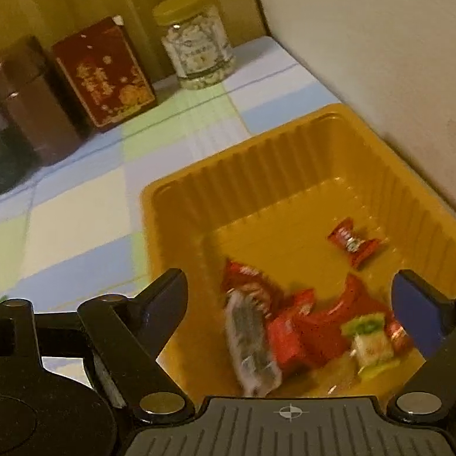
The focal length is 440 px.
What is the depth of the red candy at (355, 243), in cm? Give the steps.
Physical size ≈ 3.8 cm
Endpoints: (337, 225), (369, 256)
Size in pixels = √((369 - 337)² + (256 - 225)²) = 45 px
Depth = focal length × physical size / size in pixels = 440 × 3.8 / 45 = 37.2 cm
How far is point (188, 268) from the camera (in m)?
0.365
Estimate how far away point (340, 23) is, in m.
0.442
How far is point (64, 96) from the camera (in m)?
0.634
